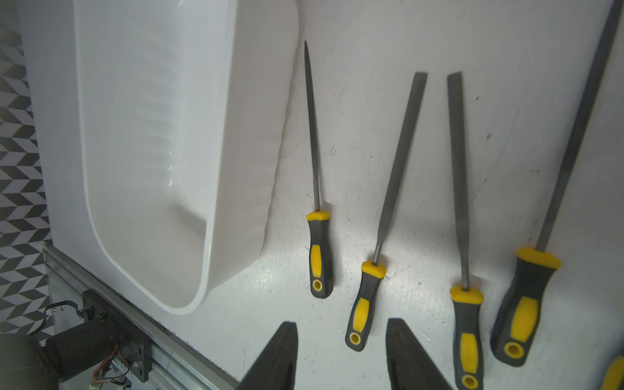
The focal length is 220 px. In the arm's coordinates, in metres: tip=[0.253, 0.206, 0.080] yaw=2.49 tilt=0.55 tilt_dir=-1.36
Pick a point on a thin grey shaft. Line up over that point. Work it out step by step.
Thin grey shaft: at (412, 110)
Spot straight below the gripper: (358, 268)
Gap right in the picture: about 0.029 m
Gap up in the picture: about 0.097 m
Picture right, in the arm's axes = (cos(yaw), sin(yaw)) = (cos(2.49), sin(2.49)) = (-0.795, 0.606)
Picture up, in the arm's axes = (-sin(yaw), cos(yaw)) = (-0.606, -0.795)
Move = gap right * picture right + gap up * picture up = 0.029 * (-0.795, 0.606) + 0.097 * (-0.606, -0.795) = (-0.082, -0.060) m
Target = tip + move = (0.253, 0.206) + (-0.082, -0.060) = (0.171, 0.146) m
Length of the move = sqrt((-0.082)^2 + (-0.060)^2) = 0.102 m
Lined up to begin with (within 0.02 m)? 0.102 >= 0.02, so no
